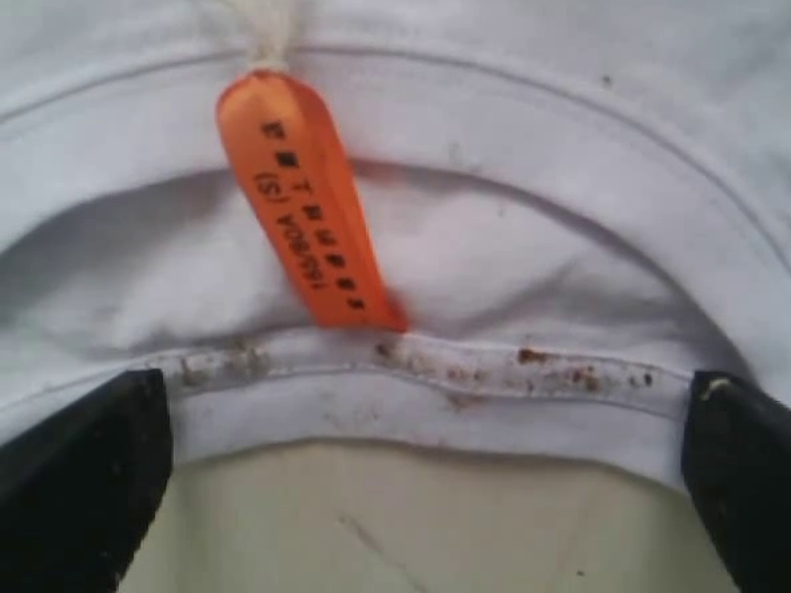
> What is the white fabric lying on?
A pale cream surface
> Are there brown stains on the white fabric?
Yes, there are brown stains along the fabric's seam.
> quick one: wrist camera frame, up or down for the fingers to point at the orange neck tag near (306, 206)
up
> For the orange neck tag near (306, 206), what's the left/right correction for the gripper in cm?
2 to the left
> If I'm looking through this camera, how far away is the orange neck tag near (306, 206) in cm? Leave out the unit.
11
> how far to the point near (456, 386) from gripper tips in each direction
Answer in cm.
0 to the right, 0 up, 1 forward
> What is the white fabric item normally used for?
Wearing as clothing
